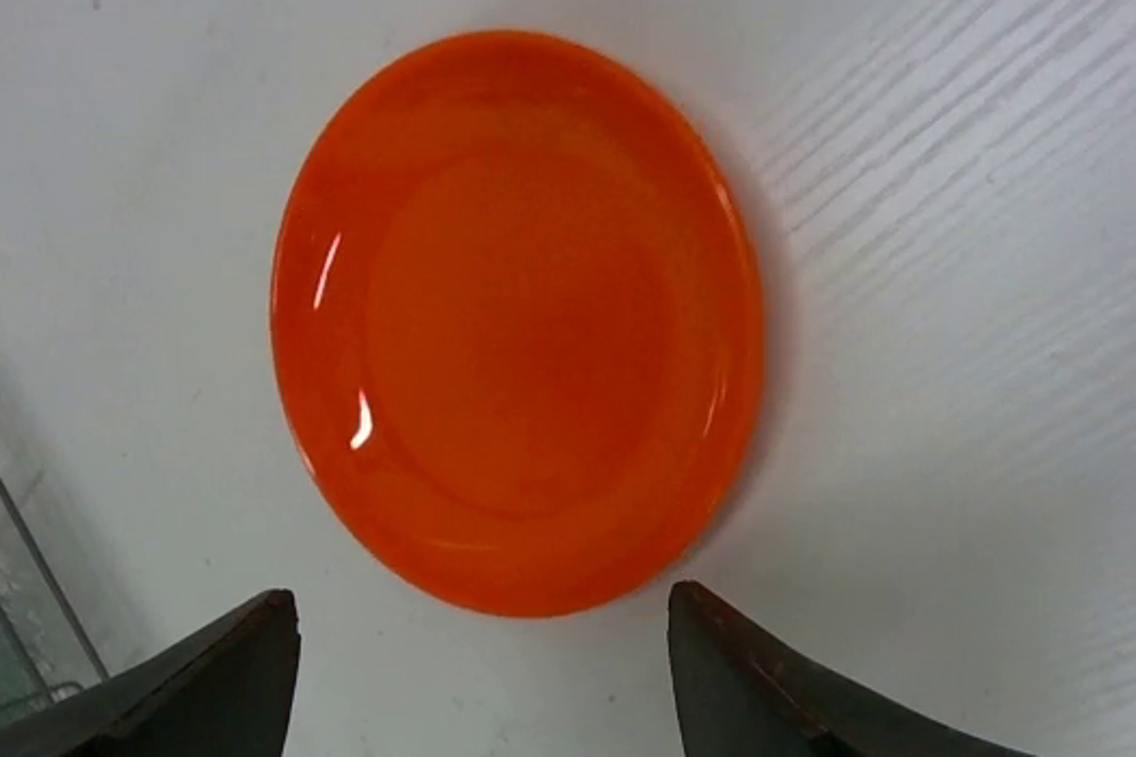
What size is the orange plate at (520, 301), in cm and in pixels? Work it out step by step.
True size ≈ 15.0 cm
Edge pixels: (516, 33), (516, 615)
Size in pixels = 615 − 33 = 582 px
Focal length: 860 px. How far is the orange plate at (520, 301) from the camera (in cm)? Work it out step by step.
Distance = focal length × true size / size in pixels = 860 × 15.0 / 582 = 22.2 cm
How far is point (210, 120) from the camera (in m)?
0.28
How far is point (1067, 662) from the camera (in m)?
0.18
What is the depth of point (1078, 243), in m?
0.17
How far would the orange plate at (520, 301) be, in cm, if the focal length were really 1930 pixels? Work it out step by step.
Distance = focal length × true size / size in pixels = 1930 × 15.0 / 582 = 49.7 cm
